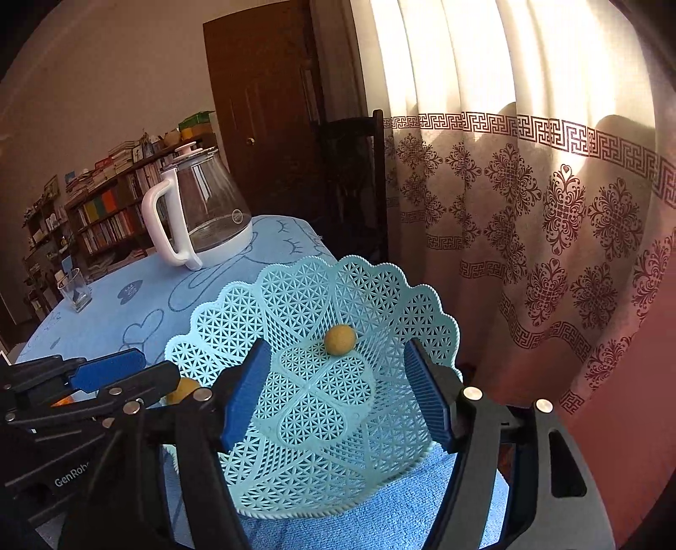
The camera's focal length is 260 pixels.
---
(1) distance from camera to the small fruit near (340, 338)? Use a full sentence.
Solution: The small fruit near (340, 338) sits 20.6 cm from the camera.
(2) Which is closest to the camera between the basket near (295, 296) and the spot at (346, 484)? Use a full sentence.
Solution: Between the basket near (295, 296) and the spot at (346, 484), the one that comes first in depth is the spot at (346, 484).
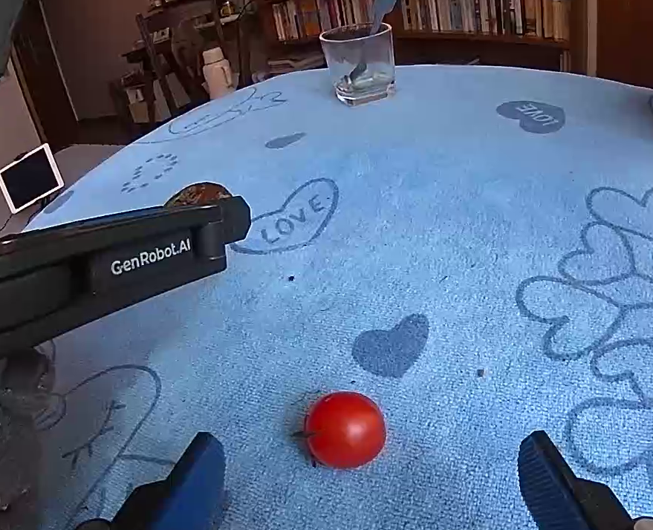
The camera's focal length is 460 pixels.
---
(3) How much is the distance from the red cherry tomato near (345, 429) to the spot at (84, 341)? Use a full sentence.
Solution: The vector from the red cherry tomato near (345, 429) to the spot at (84, 341) has a length of 17.7 cm.
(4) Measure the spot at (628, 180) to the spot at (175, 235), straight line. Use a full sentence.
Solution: The Euclidean distance from the spot at (628, 180) to the spot at (175, 235) measures 27.9 cm.
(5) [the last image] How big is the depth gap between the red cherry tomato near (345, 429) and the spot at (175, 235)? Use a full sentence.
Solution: Relative to the camera, the red cherry tomato near (345, 429) is deeper than the spot at (175, 235) by 2.8 cm.
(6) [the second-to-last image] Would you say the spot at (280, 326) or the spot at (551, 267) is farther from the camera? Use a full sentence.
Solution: Between the spot at (280, 326) and the spot at (551, 267), the object deeper in the scene is the spot at (551, 267).
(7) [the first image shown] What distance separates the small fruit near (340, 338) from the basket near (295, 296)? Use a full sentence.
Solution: A string stretched from the small fruit near (340, 338) to the basket near (295, 296) would measure 6.9 cm.
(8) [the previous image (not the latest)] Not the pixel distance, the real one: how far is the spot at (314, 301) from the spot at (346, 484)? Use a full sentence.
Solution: Between the spot at (314, 301) and the spot at (346, 484), the distance is 17.0 cm.
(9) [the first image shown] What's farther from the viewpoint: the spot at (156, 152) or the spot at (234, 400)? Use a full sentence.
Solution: Between the spot at (156, 152) and the spot at (234, 400), the one lying at greater depth is the spot at (156, 152).
